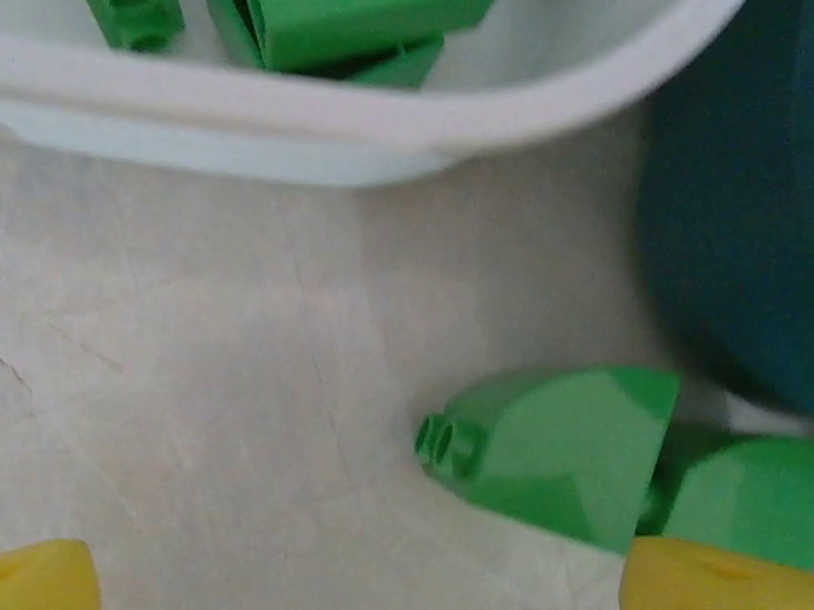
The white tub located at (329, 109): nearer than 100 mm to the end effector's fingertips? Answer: Yes.
